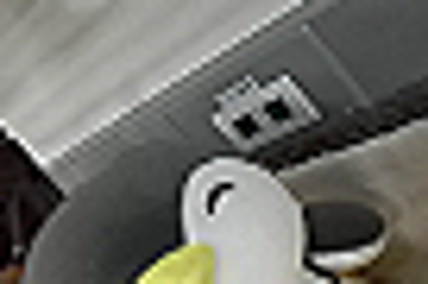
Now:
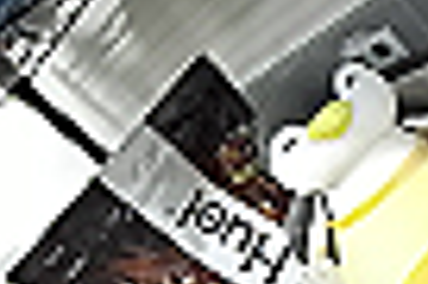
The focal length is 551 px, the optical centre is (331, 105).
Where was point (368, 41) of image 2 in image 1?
[257, 95]
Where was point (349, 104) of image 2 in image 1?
[207, 250]
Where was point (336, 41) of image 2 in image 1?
[211, 91]
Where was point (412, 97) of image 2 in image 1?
[329, 202]
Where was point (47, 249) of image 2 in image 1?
out of view
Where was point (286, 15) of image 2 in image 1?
[139, 46]
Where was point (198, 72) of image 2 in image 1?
out of view
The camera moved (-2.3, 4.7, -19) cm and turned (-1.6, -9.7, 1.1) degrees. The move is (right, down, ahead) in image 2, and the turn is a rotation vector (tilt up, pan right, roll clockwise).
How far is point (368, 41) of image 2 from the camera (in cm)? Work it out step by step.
Match in image 1: (257, 95)
Lens distortion: small
Without the rotation = (257, 95) rotated by (1.6, 9.7, -1.1) degrees = (350, 80)
Disparity in y = 80 - 41 = 39 px
Pixels from centre = 80 - 105 = -25 px
Depth = (focal length × move down - pixels from centre × move ahead) / disparity = (551 × 4.7 - (-25) × (-19)) / 39 = (2589.7 - 475) / 39 = 2114.7 / 39 = 54.2 cm
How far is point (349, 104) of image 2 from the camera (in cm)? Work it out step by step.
Match in image 1: (207, 250)
Lens distortion: small
Without the rotation = (207, 250) rotated by (1.6, 9.7, -1.1) degrees = (305, 232)
Disparity in y = 232 - 104 = 128 px
Pixels from centre = 232 - 105 = 127 px
Depth = (focal length × move down - pixels from centre × move ahead) / disparity = (551 × 4.7 - 127 × (-19)) / 128 = (2589.7 - (-2413)) / 128 = 5002.7 / 128 = 39.1 cm
